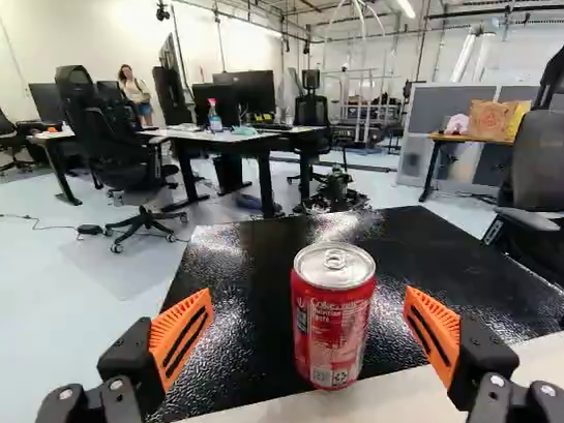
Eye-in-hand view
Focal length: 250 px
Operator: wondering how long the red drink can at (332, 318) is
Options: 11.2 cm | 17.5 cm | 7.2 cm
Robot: 11.2 cm
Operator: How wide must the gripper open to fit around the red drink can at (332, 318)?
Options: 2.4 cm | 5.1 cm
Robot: 5.1 cm
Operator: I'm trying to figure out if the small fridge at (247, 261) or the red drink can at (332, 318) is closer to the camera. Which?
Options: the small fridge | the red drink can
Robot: the red drink can
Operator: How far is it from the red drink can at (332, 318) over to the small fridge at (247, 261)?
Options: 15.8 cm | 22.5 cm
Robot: 22.5 cm
